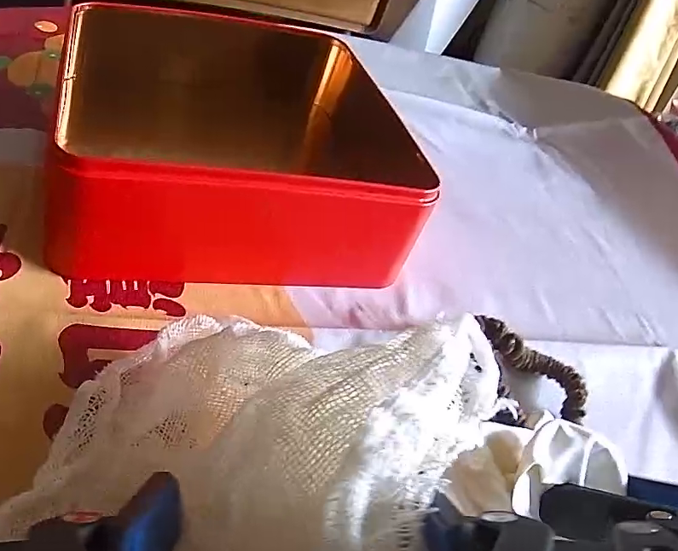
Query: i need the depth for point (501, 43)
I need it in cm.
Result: 183
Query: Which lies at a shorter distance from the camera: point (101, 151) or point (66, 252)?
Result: point (66, 252)
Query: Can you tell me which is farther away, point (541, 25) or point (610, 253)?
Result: point (541, 25)
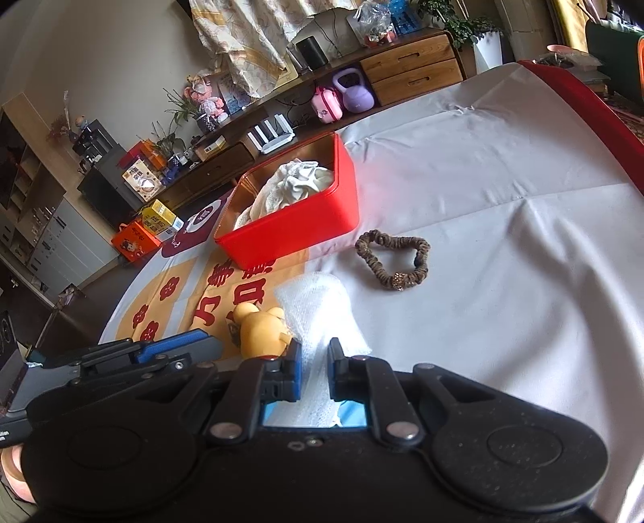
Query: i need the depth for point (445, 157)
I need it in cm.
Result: 35
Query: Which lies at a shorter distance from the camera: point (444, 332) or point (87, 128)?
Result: point (444, 332)
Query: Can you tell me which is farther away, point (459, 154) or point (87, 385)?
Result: point (459, 154)
